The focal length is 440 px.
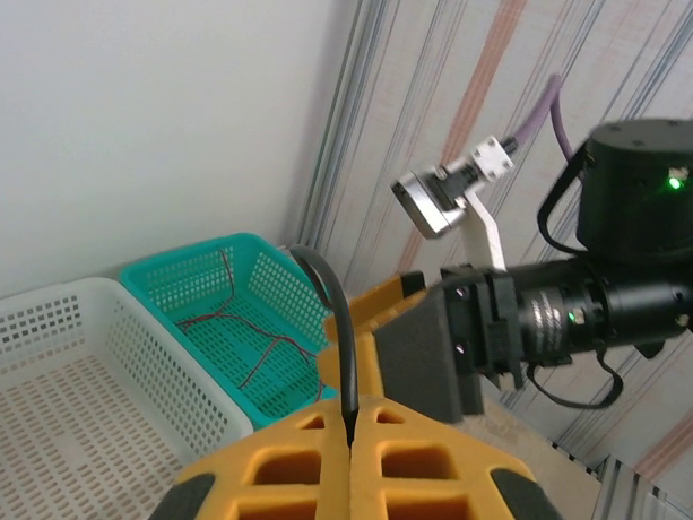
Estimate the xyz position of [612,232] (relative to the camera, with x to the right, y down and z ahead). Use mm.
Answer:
(134, -14, 220)

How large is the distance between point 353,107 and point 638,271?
2.368 feet

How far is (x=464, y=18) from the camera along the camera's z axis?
70.3cm

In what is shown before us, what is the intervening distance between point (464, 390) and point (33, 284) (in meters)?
0.687

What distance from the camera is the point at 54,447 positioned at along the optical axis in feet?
1.662

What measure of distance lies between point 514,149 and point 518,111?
1.709 ft

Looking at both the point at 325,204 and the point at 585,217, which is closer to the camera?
the point at 585,217

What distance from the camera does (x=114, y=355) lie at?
61.7cm

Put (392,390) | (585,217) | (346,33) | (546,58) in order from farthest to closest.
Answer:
1. (346,33)
2. (546,58)
3. (585,217)
4. (392,390)

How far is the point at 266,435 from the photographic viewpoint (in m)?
0.075

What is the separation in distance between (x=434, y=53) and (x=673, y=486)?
2.636 feet

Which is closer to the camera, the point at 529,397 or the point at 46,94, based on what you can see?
the point at 46,94

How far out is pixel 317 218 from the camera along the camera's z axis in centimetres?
100.1

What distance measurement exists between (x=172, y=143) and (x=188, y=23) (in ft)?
0.585

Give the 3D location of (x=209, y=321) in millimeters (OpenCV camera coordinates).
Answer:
(-232, 104, 746)

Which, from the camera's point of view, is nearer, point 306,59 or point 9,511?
point 9,511

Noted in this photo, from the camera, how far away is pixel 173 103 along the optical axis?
0.664m

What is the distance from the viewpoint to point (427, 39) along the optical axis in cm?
74.7

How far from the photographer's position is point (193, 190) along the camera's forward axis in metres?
0.786

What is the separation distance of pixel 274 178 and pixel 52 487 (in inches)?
25.63

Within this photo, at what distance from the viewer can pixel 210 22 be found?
2.102 feet

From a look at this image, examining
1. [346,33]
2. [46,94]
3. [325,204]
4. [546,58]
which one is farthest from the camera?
[325,204]

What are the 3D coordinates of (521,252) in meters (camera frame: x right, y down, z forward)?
(0.298, -0.012, 0.749)
